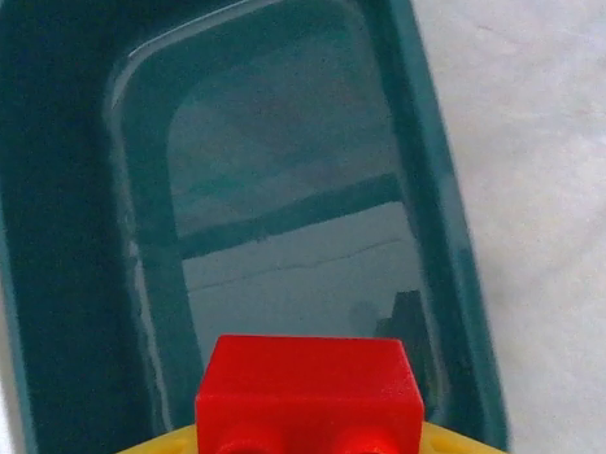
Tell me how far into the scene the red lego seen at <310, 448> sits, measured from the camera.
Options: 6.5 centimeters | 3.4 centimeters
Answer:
6.5 centimeters
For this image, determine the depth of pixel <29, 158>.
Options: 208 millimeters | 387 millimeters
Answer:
208 millimeters
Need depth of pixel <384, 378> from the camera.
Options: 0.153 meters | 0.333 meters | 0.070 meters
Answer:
0.070 meters
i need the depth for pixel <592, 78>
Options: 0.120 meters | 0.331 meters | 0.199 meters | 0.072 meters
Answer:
0.199 meters
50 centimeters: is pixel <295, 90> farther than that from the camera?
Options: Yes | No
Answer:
No
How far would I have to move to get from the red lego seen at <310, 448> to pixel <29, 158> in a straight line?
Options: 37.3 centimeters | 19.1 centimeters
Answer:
19.1 centimeters
